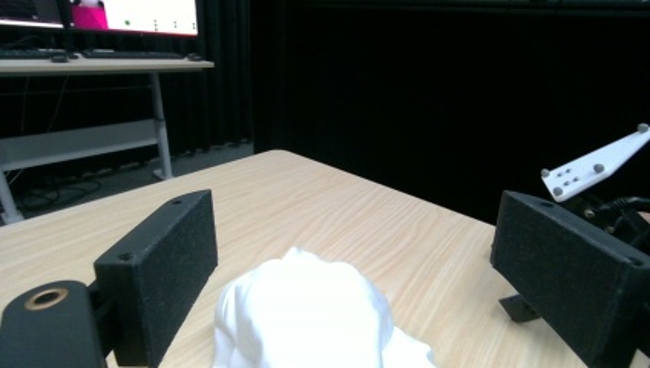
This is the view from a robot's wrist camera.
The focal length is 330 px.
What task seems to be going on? The gripper seems to be reaching for a crumpled cloth on the table.
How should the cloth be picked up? Close the jaws around its raised, bunched-up middle and lift it gently.
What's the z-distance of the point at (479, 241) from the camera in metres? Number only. 0.409
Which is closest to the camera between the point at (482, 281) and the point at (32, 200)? point at (482, 281)
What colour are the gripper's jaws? The gripper's jaws are black.
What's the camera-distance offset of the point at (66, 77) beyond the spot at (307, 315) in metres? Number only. 1.497
